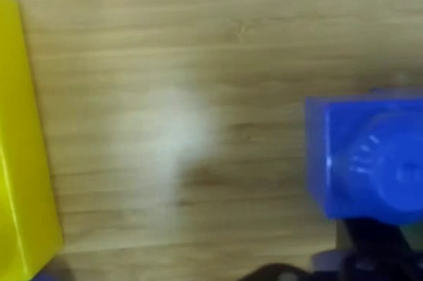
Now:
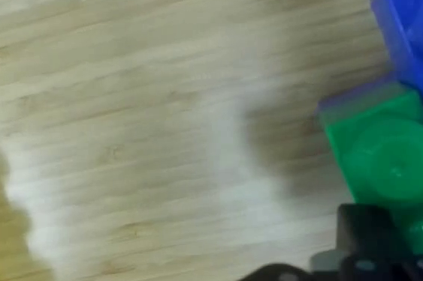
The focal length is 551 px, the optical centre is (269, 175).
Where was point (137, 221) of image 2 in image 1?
[255, 121]
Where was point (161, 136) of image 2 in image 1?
[309, 19]
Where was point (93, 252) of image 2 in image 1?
[189, 152]
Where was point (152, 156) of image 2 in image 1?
[293, 41]
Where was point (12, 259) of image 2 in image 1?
[79, 148]
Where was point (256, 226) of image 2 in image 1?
hidden
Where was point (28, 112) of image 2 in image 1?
out of view
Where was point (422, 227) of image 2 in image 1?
moved
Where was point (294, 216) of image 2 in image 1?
out of view
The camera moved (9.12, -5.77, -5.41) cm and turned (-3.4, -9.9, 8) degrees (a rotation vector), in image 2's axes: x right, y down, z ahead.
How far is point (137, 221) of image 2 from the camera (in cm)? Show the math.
Match in image 1: (255, 121)
Lens distortion: small
With the camera's turn undone = (255, 121) rotated by (3.4, 9.9, -8) degrees = (341, 83)
Parallax in x = 341 − 137 = 204 px
Pixels from centre = 341 − 269 = 72 px
Depth = (focal length × move right − pixels from centre × move ahead) / parallax = (551 × 9.12 − 72 × (-5.41)) / 204 = (5025.12 − (-389.52)) / 204 = 5414.64 / 204 = 26.5 cm
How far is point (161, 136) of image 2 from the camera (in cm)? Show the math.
Match in image 1: (309, 19)
Lens distortion: small
With the camera's turn undone = (309, 19) rotated by (3.4, 9.9, -8) degrees = (383, -32)
Parallax in x = 383 − 161 = 222 px
Pixels from centre = 383 − 269 = 114 px
Depth = (focal length × move right − pixels from centre × move ahead) / parallax = (551 × 9.12 − 114 × (-5.41)) / 222 = (5025.12 − (-616.74)) / 222 = 5641.86 / 222 = 25.4 cm
